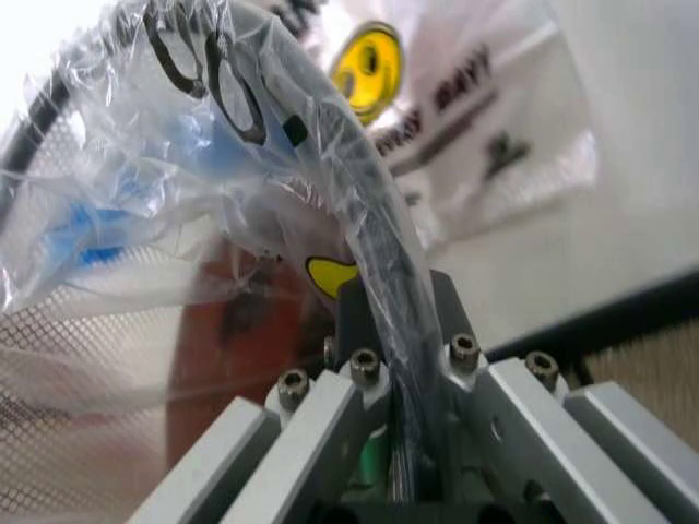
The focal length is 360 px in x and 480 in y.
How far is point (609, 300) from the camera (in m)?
0.401
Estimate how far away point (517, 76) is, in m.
0.295
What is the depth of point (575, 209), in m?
0.375
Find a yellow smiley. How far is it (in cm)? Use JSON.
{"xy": [365, 73], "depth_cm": 35.3}
